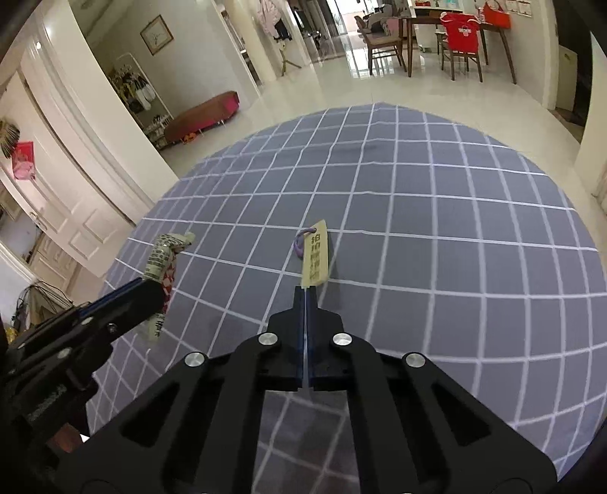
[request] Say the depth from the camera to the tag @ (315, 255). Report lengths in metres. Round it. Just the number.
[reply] 0.16
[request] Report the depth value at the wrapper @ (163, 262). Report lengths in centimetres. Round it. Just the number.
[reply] 12
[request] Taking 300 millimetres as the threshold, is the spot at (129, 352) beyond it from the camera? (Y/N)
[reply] N
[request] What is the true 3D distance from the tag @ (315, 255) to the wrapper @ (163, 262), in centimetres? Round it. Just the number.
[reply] 10
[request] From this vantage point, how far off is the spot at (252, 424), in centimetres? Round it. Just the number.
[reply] 4
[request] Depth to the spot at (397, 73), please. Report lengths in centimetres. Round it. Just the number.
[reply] 208
